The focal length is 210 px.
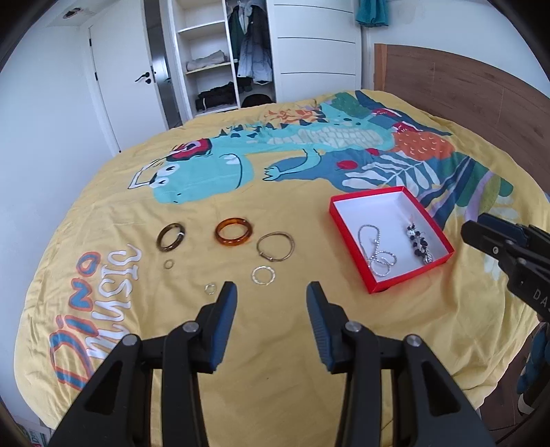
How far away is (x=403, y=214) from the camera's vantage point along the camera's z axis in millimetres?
417

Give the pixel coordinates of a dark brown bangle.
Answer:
(171, 236)

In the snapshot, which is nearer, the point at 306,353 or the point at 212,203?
the point at 306,353

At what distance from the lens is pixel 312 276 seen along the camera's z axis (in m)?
0.34

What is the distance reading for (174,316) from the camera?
0.991ft

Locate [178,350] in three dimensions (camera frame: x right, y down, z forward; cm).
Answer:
(-3.3, 4.2, 6.1)

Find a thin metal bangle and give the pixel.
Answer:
(276, 247)

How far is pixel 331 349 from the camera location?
6.9cm

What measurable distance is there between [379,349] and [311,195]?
43.6cm

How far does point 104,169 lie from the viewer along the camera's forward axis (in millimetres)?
870

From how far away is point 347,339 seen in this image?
0.07m

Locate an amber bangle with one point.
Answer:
(234,231)

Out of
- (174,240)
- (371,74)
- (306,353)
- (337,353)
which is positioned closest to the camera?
(337,353)

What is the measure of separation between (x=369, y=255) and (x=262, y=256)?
19.7 cm

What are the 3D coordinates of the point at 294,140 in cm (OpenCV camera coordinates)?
(7.7, -32.8, 70.7)

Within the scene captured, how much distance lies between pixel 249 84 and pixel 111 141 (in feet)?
5.39

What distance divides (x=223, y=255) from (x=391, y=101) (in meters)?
1.05

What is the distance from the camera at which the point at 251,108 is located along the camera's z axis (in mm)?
1071

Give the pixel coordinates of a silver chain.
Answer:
(376, 251)

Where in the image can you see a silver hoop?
(264,275)

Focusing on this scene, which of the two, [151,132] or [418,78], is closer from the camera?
[418,78]

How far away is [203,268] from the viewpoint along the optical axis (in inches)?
14.67

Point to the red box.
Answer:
(347, 227)
